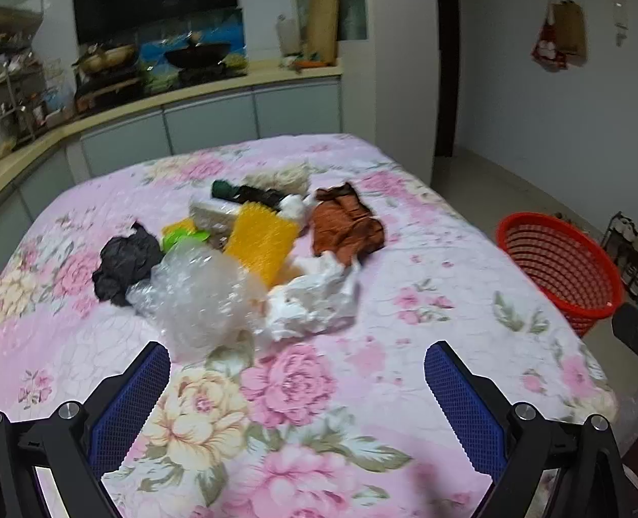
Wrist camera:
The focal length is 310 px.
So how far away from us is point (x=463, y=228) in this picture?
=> about 0.327 m
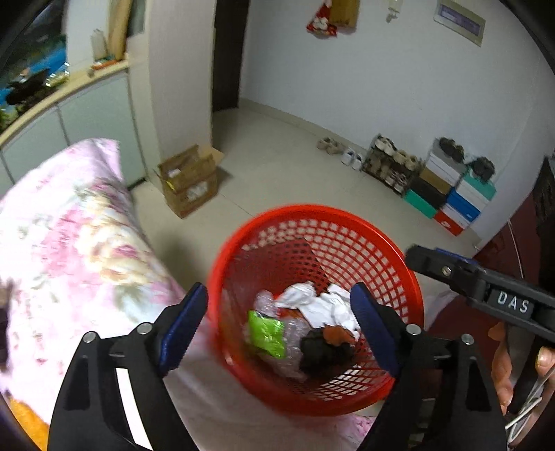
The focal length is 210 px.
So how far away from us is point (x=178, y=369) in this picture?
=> about 0.100 m
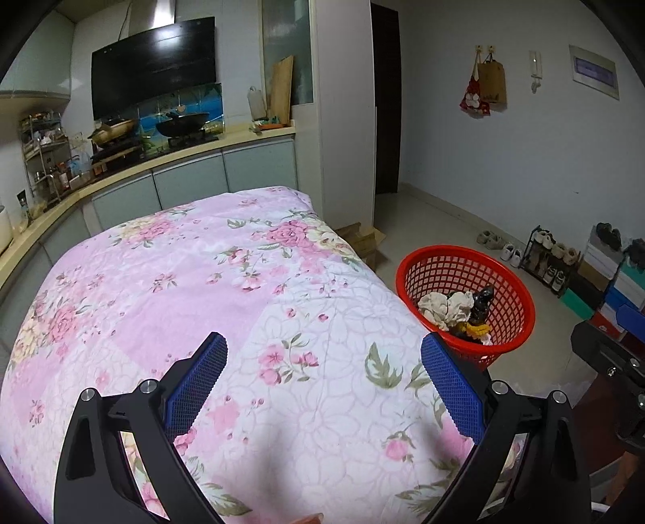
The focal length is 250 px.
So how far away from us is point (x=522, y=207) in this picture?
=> about 1.375 m
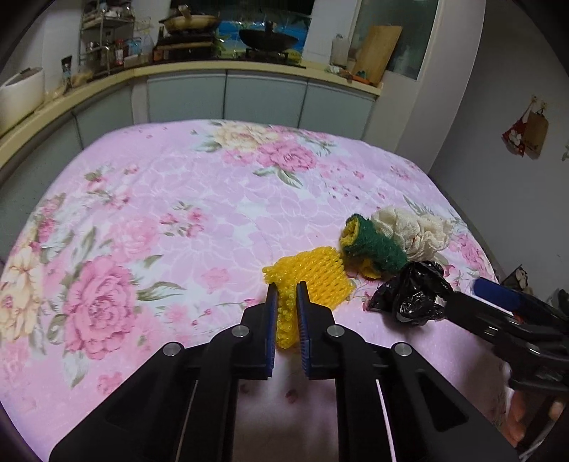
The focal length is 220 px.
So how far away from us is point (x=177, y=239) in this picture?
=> about 0.162 m
